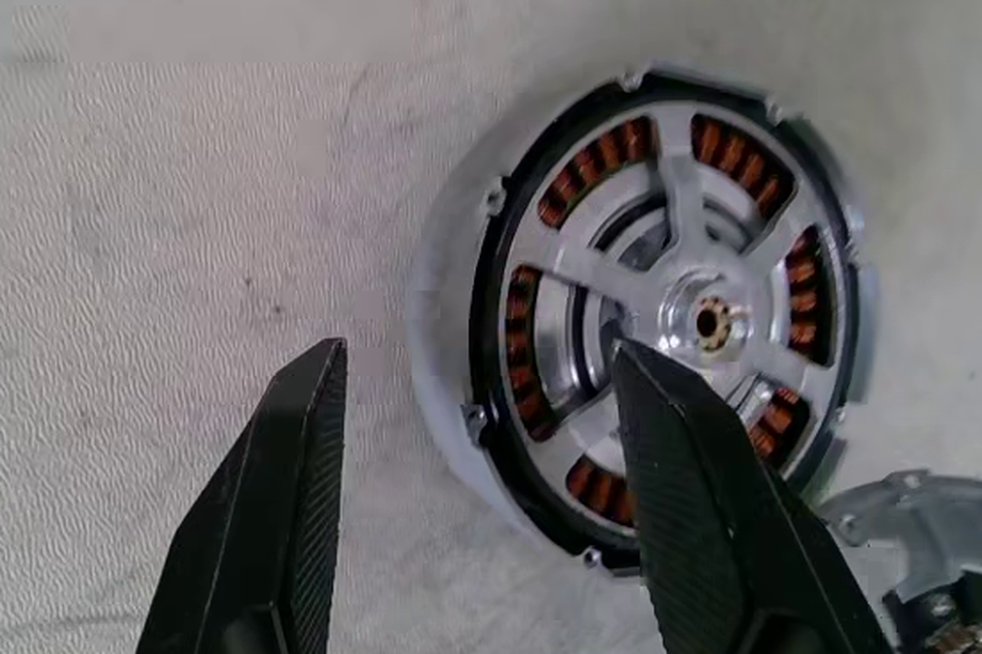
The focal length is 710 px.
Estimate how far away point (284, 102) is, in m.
0.139
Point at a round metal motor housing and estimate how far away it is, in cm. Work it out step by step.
Pixel: (651, 200)
Edge pixels: (423, 408), (853, 205)
Span in pixels = √((853 - 423)² + (408 - 205)²) = 476 px
Physical span ≈ 10.1 cm
Distance from the camera = focal length × physical span / span in pixels = 710 × 10.1 / 476 = 15.1 cm
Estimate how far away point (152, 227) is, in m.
0.131
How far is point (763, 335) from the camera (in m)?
0.143
